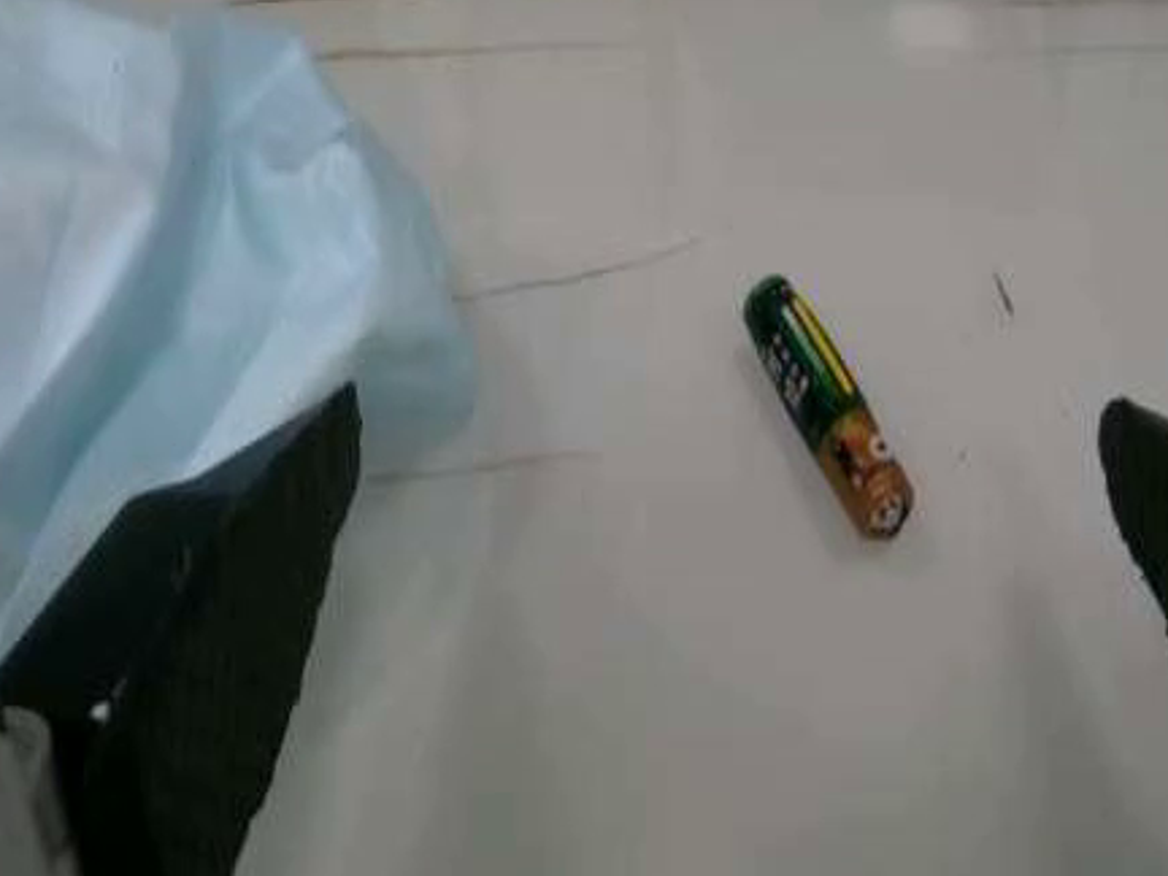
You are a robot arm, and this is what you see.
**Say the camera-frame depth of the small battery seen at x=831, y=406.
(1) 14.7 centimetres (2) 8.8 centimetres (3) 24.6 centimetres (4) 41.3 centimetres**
1

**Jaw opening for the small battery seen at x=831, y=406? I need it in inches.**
0.5 inches

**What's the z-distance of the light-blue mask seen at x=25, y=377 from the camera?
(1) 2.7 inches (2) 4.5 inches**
2

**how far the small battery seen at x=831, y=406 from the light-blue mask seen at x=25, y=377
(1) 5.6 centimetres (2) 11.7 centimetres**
2

